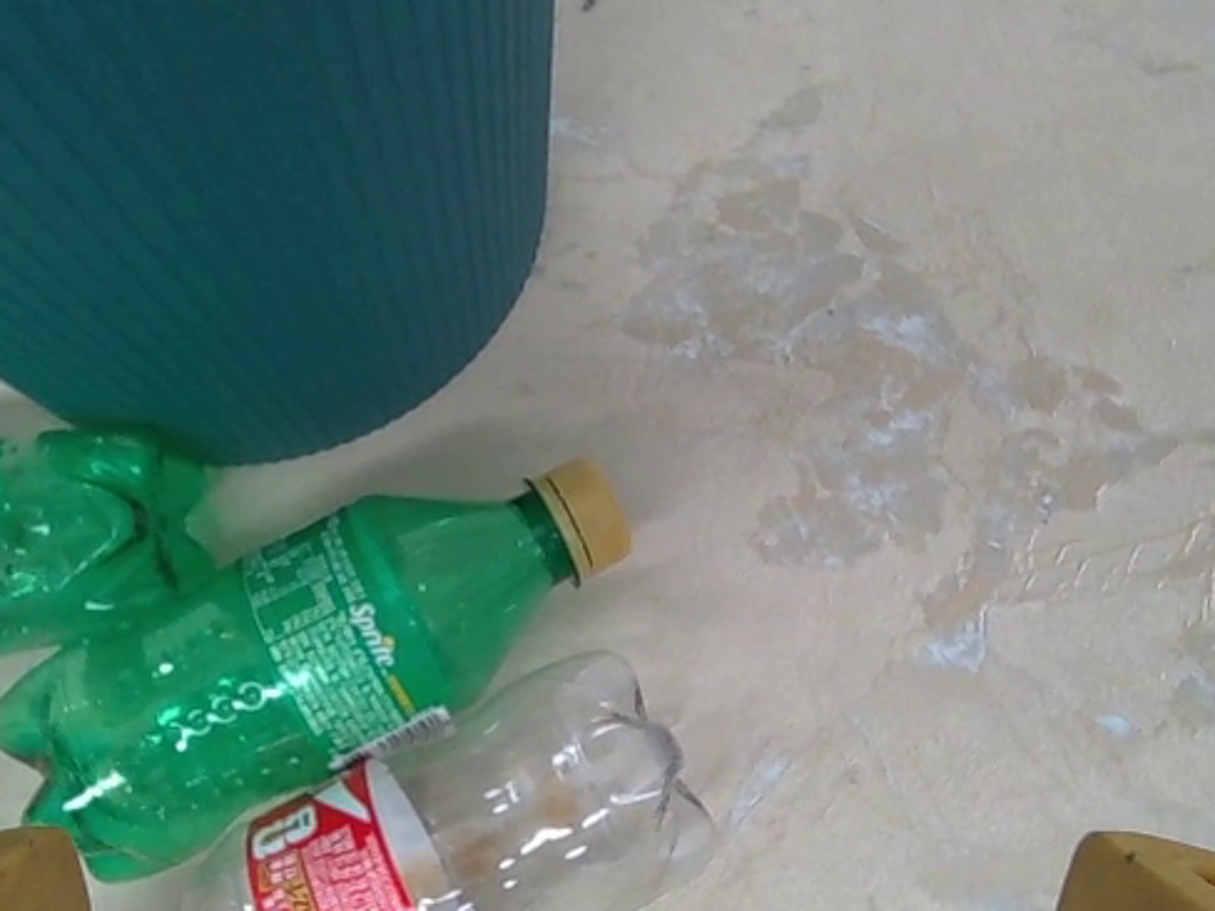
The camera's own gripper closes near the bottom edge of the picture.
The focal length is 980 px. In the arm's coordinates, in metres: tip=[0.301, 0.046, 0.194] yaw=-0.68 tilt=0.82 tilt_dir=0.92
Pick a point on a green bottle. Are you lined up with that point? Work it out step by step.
Green bottle: pixel (329, 648)
Spot straight below the gripper: (593, 879)
Offset right in the image ≈ -0.060 m
Offset up in the image ≈ 0.050 m
Image right, in the arm's axes = (cos(yaw), sin(yaw)) = (cos(-0.68), sin(-0.68)) = (0.778, -0.629)
Image up, in the arm's axes = (-sin(yaw), cos(yaw)) = (0.629, 0.778)
Move = offset right × image right + offset up × image up = -0.060 × (0.778, -0.629) + 0.050 × (0.629, 0.778) = (-0.015, 0.077) m
Goal = tip + move = (0.301, 0.046) + (-0.015, 0.077) = (0.286, 0.123) m
Length of the move = √((-0.015)² + 0.077²) = 0.078 m
Lined up (within 0.02 m)? 0.078 ≥ 0.02, so no
